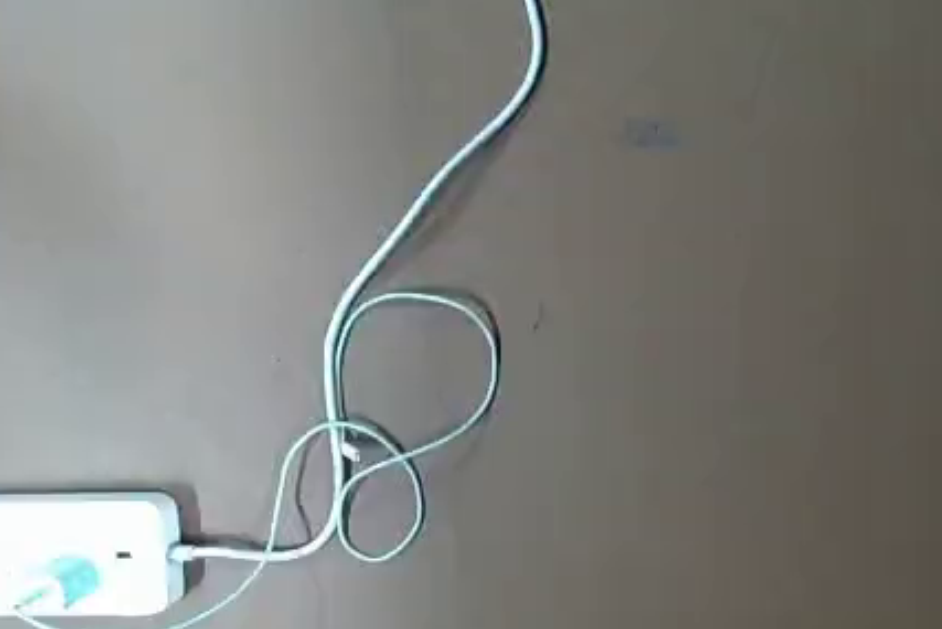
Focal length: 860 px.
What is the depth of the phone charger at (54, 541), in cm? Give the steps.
Real size ~ 8.9 cm
Edges: (54, 495), (54, 614)
Size in the image = 614 - 495 = 119 px
Distance from the camera = focal length * real size / size in the image = 860 * 8.9 / 119 = 64.3 cm
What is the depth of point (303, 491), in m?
0.641
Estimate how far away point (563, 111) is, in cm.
59.9
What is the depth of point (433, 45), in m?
0.596
